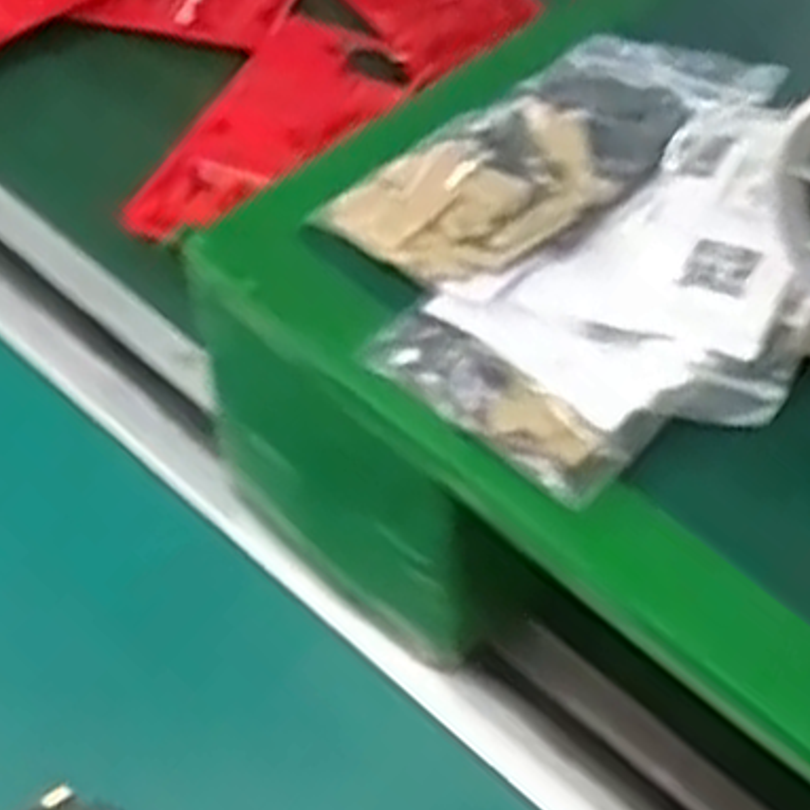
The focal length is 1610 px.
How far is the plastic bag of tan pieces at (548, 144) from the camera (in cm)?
41.5
